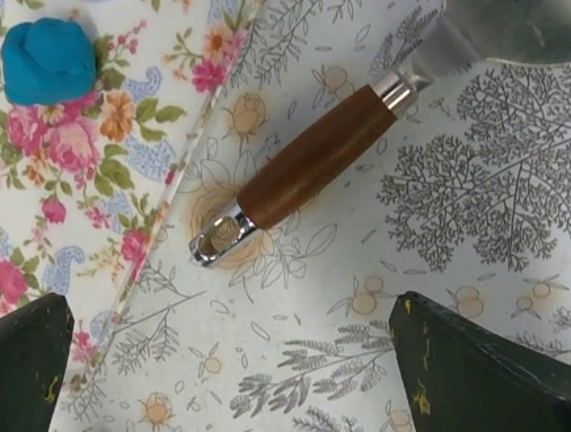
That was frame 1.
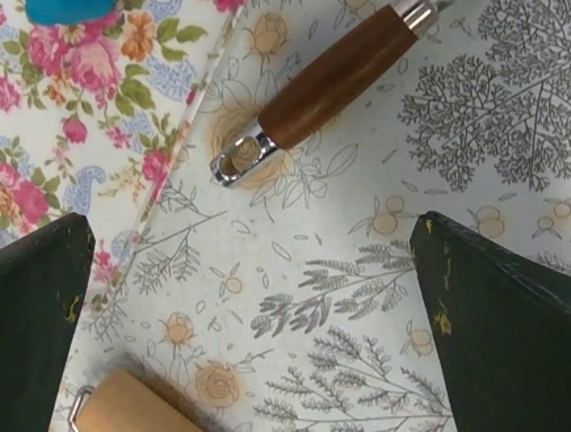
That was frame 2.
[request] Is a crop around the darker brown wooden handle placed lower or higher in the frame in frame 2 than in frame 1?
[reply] higher
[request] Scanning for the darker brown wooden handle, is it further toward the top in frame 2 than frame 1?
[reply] yes
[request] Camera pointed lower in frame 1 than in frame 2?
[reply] no
